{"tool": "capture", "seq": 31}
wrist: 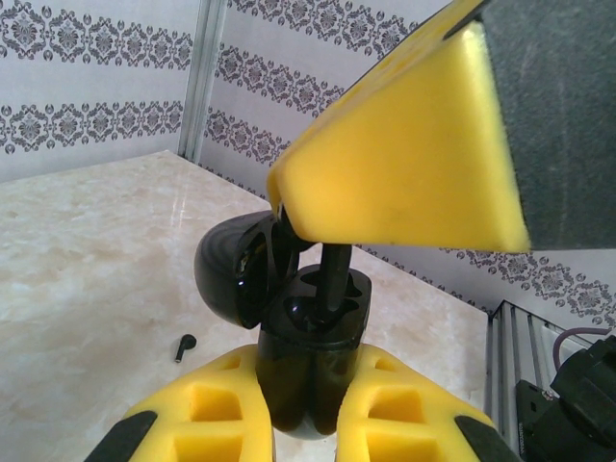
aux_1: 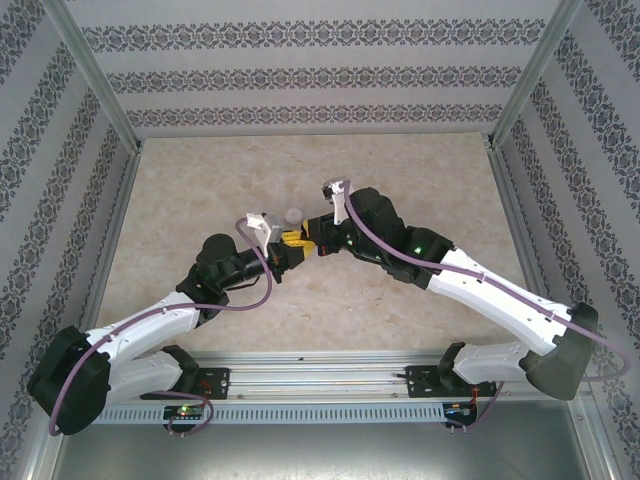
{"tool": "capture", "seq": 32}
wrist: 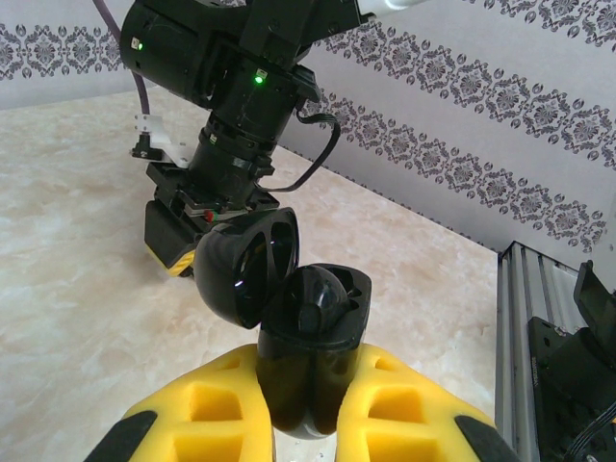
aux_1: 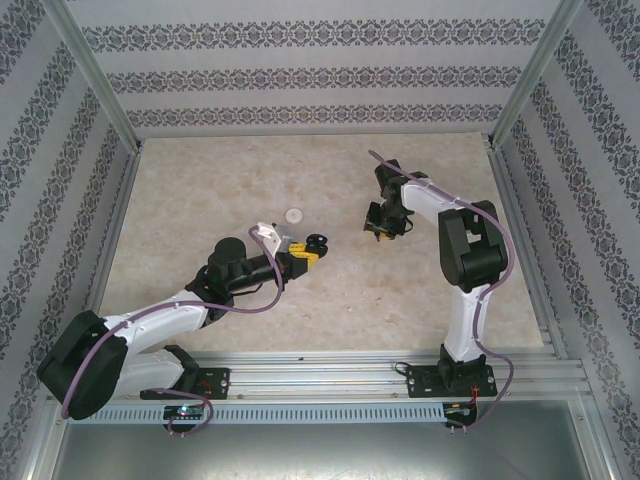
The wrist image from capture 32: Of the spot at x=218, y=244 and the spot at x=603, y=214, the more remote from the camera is the spot at x=603, y=214.
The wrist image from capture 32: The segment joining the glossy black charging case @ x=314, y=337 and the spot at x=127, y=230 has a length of 38.1 centimeters.
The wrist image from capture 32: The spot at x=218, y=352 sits 31.5 centimeters from the camera.
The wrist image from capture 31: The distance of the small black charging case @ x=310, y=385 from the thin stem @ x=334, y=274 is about 2.2 centimeters.
